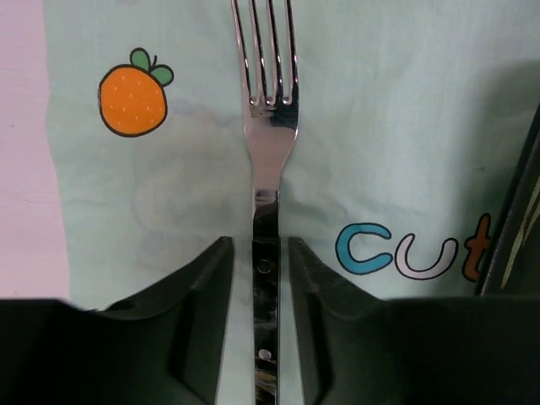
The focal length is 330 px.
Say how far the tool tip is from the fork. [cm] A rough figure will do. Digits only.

6

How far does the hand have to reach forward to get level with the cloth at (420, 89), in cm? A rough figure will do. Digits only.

3

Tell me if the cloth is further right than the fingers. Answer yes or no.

Yes

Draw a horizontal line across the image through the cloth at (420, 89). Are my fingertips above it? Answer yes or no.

No

